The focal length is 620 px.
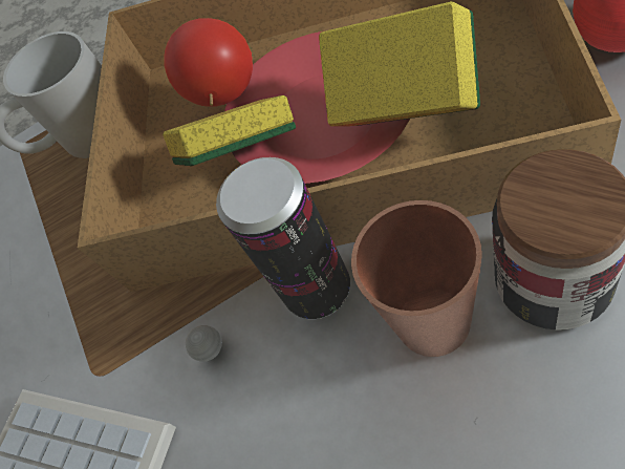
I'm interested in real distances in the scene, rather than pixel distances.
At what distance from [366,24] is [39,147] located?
0.337 metres

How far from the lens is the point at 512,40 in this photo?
0.536 m

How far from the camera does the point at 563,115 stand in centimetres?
48.2

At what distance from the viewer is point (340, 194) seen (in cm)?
42.5

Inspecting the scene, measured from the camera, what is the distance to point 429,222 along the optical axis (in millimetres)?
377

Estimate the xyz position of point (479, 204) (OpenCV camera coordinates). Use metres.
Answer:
(0.124, -0.022, 0.450)

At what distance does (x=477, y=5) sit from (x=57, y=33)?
1.270 feet

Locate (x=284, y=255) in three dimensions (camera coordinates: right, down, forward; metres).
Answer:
(-0.016, 0.013, 0.371)

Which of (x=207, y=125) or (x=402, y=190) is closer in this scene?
(x=402, y=190)

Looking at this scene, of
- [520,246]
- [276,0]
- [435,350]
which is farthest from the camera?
[276,0]

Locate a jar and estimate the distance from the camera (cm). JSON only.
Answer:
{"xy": [561, 237], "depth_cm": 32.6}

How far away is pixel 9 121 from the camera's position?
1.797 metres

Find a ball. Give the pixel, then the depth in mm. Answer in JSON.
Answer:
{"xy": [203, 343], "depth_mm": 443}

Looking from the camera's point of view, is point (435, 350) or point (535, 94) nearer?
point (435, 350)

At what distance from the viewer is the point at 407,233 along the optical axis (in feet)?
1.271

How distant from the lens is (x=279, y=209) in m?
0.346

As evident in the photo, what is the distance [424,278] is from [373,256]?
0.063 meters

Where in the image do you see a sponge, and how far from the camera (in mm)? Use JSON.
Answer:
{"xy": [401, 66], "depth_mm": 448}

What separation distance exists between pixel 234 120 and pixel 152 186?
0.423 feet

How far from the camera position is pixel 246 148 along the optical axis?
533 mm

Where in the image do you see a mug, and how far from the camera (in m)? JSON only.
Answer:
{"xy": [58, 102], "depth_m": 0.545}
